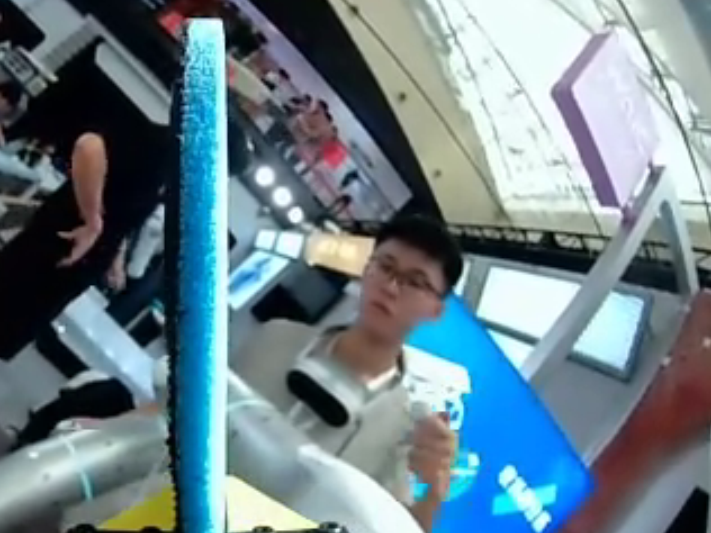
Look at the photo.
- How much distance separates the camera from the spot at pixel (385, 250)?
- 92 centimeters
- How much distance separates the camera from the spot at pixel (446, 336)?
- 141 centimeters
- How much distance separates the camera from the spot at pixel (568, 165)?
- 492 centimeters
